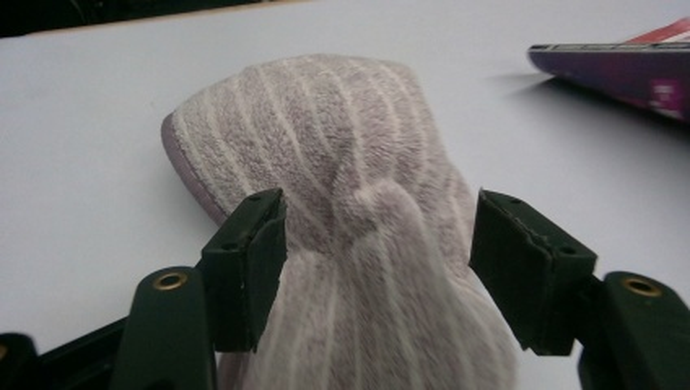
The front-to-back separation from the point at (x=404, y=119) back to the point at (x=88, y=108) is 72 mm.
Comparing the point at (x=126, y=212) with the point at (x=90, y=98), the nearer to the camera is the point at (x=126, y=212).
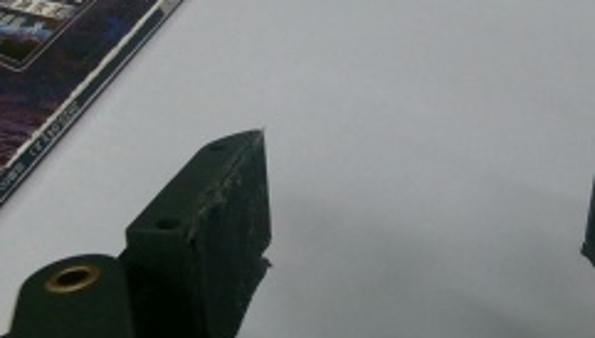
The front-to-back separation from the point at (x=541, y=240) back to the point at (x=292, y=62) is 56 mm.
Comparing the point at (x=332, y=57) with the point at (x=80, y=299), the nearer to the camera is the point at (x=80, y=299).
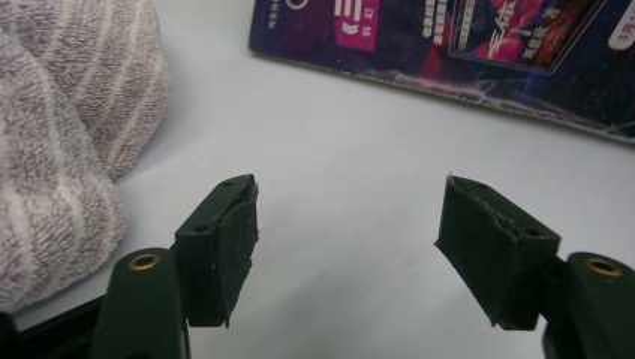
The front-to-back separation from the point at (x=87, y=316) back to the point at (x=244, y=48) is 164 mm.
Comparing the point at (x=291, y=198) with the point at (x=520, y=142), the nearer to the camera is the point at (x=291, y=198).
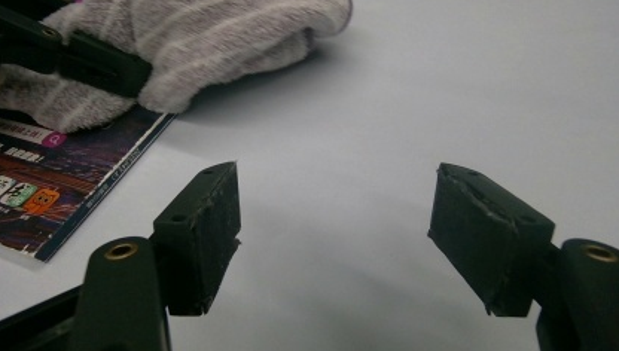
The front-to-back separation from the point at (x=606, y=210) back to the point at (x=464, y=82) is 61 mm.
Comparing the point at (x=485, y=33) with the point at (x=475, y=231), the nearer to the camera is the point at (x=475, y=231).
